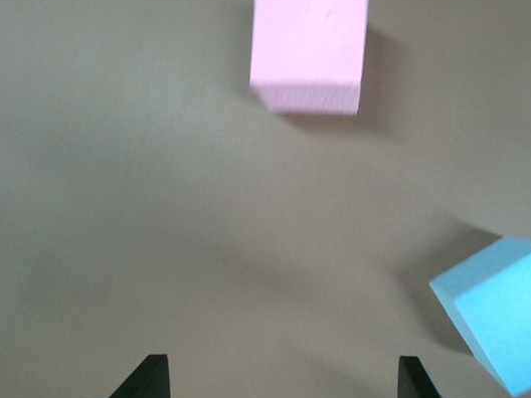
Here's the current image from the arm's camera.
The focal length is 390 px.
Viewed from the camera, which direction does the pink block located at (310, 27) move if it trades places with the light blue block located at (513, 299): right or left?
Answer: right
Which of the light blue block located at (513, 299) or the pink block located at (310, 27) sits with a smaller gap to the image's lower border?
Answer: the light blue block
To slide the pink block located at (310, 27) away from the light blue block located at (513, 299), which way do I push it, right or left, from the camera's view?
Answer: left
